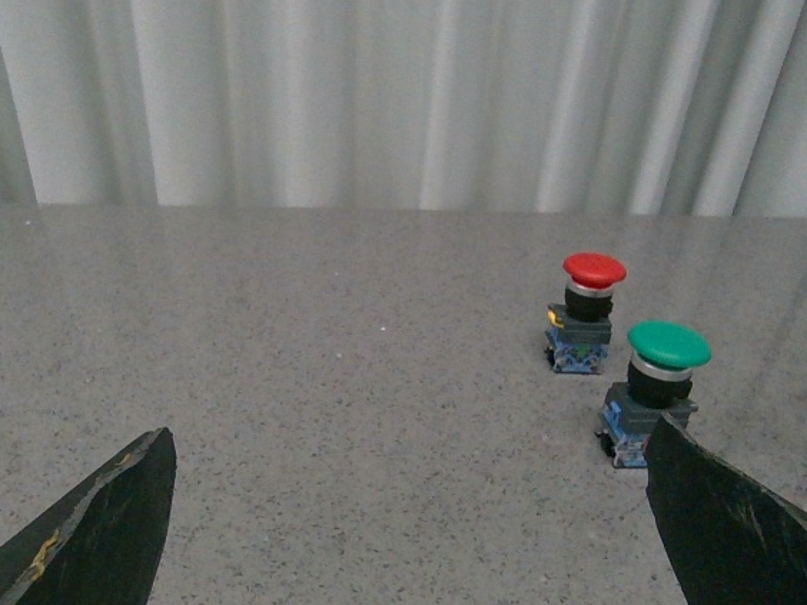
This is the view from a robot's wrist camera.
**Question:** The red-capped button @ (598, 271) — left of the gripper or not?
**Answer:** No.

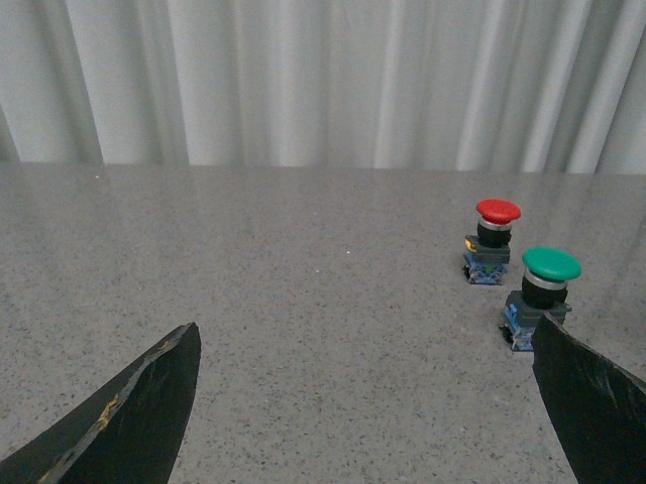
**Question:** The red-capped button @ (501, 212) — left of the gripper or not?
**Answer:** No.

